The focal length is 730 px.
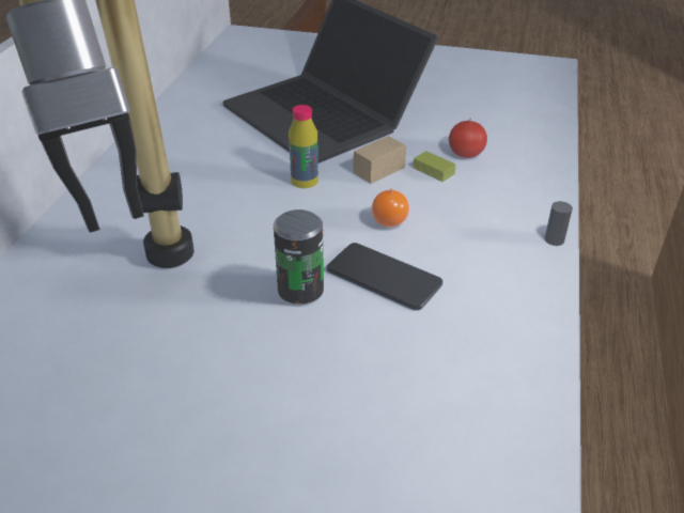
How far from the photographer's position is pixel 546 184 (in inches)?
49.52

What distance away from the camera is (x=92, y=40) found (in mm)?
666

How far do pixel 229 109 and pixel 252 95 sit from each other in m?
0.064

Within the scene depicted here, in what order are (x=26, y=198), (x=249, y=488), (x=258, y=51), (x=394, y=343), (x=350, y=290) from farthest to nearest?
(x=258, y=51) > (x=26, y=198) > (x=350, y=290) > (x=394, y=343) > (x=249, y=488)

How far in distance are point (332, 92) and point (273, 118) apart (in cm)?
16.0

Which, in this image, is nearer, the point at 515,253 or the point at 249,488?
the point at 249,488

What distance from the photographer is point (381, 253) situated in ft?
3.588

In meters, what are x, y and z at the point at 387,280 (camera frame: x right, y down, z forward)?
(0.065, 0.035, 1.046)

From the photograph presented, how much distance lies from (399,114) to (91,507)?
0.894 m

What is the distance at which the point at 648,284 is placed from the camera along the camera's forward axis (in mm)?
1967

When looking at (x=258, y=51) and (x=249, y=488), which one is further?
(x=258, y=51)

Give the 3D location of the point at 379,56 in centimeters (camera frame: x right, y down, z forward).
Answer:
(7.4, -39.2, 142.4)

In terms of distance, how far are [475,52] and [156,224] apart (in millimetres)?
966

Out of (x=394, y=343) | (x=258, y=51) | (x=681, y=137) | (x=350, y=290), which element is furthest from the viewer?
(x=681, y=137)

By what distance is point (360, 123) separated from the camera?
1.399 meters

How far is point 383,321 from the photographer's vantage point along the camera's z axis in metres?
0.992

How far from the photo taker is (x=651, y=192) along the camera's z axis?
2.314 metres

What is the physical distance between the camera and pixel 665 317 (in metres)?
1.781

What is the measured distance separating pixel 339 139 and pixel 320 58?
0.904 feet

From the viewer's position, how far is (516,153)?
133.9 cm

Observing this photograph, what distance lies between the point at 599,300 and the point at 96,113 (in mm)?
1556

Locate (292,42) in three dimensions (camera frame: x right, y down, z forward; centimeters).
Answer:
(-11.9, -51.2, 173.8)

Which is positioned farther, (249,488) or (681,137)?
(681,137)
